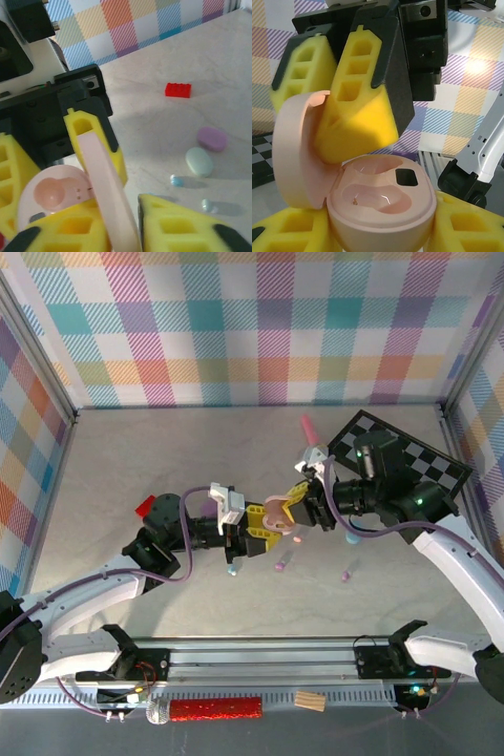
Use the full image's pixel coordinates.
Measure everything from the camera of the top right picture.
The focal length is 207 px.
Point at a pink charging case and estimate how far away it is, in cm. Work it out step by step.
Position in the image: (381, 204)
Endpoints: (276, 121), (424, 243)
Size in the image = sqrt((424 - 276)^2 + (243 - 121)^2) = 192 px
Real size ≈ 6.1 cm
Distance from the camera = focal length * real size / size in the image = 207 * 6.1 / 192 = 6.6 cm
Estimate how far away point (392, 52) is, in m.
0.086
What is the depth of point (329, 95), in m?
0.087
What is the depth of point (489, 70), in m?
0.628
